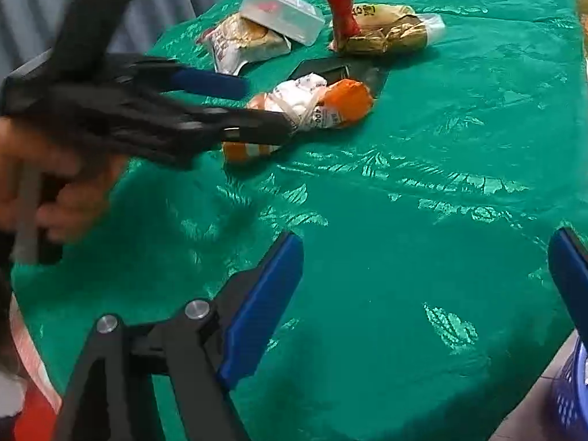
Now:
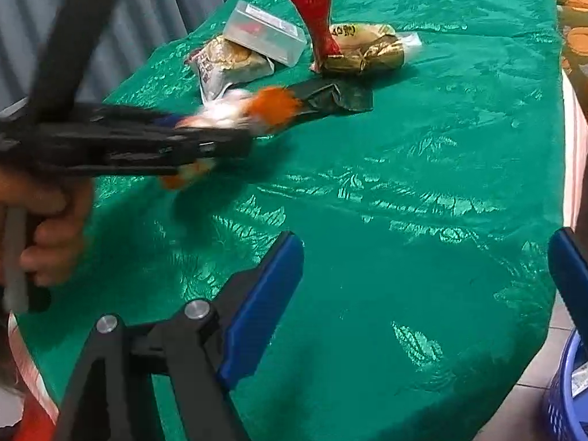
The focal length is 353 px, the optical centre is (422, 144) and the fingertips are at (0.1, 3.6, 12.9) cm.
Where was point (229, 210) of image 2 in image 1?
[247, 188]
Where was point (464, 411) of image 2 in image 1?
[493, 397]
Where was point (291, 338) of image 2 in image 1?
[310, 322]
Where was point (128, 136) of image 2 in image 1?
[140, 112]
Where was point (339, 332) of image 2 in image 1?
[366, 315]
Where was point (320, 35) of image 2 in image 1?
[343, 15]
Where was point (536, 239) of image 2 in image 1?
[570, 218]
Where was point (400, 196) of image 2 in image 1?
[427, 174]
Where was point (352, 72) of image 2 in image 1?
[374, 54]
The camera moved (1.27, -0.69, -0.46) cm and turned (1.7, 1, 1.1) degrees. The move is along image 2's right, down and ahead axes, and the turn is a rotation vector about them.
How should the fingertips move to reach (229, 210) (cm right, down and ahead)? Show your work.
In image 1: (247, 188)
Lens distortion: too large to triangulate
Depth by eye: about 20.5 cm
Right of the camera: about -12.7 cm
Down from the camera: about 4.3 cm
From the fingertips = (right, down, depth) - fingertips = (-12.7, 4.3, 20.5) - (0.1, 3.6, 12.9) = (-12.8, 0.7, 7.6) cm
Would closing now pinch that exact spot? no
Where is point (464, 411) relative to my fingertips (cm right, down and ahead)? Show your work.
In image 1: (493, 397)
Lens distortion: too large to triangulate
Depth by eye: about 11.9 cm
Right of the camera: about 1.8 cm
Down from the camera: about 11.5 cm
From the fingertips = (right, down, depth) - fingertips = (1.8, 11.5, 11.9) - (0.1, 3.6, 12.9) = (1.7, 7.9, -1.0) cm
Would closing now pinch that exact spot? no
